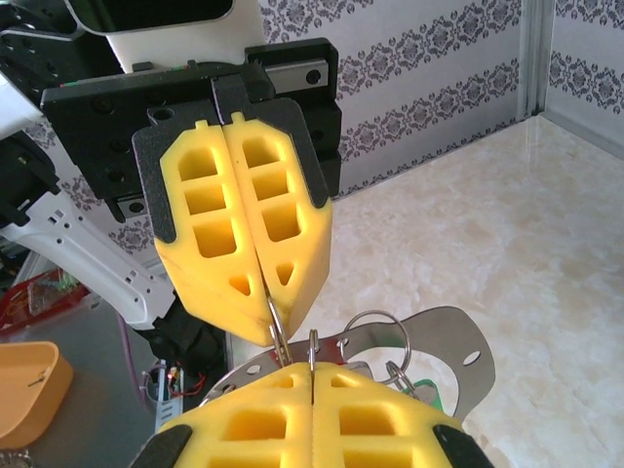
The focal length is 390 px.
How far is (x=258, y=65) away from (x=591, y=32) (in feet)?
2.477

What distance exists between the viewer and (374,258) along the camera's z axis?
0.648 meters

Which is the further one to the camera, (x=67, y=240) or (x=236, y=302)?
(x=67, y=240)

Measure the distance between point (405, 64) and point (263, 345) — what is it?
73.4cm

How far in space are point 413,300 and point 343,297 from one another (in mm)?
110

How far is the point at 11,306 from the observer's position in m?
0.880

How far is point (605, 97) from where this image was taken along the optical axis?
0.660 m

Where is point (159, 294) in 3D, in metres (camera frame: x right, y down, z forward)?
(-0.195, 0.072, 0.487)

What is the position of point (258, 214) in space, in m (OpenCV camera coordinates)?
(-0.015, -0.007, 0.108)

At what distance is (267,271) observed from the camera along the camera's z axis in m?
0.103

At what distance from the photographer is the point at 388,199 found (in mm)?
745

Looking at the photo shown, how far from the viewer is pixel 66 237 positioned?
0.409m

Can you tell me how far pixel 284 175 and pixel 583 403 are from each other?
1.515 feet

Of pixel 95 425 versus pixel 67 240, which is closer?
pixel 67 240

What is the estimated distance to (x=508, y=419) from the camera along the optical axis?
1.372 feet

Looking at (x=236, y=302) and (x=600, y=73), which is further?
(x=600, y=73)

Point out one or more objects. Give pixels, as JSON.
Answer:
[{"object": "green tag", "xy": [421, 389]}, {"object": "keyring", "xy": [409, 345]}]

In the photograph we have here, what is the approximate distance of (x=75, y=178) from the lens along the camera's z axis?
69.5 centimetres
